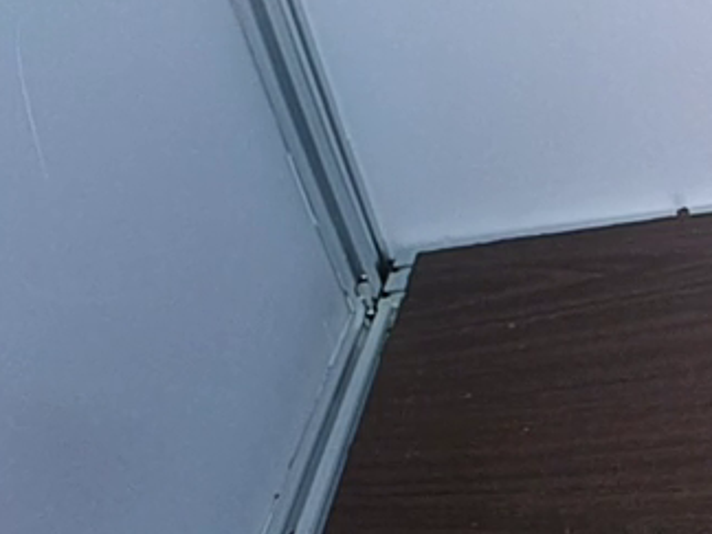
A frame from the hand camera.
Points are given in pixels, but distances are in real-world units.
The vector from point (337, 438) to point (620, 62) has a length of 26.7 cm.
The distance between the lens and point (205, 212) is 35.3 cm.
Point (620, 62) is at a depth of 40.5 cm.
